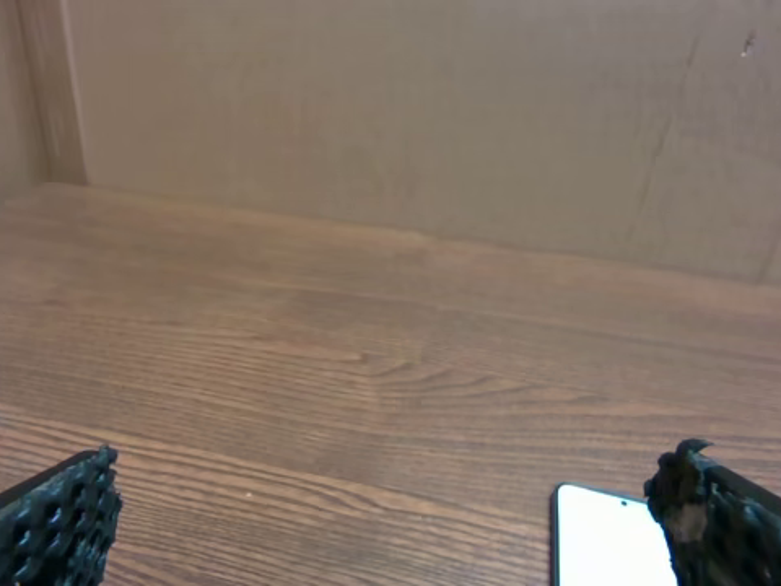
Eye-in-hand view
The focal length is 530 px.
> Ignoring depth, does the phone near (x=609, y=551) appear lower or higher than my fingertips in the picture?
lower
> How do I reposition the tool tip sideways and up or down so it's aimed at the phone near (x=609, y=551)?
125 mm right, 169 mm down
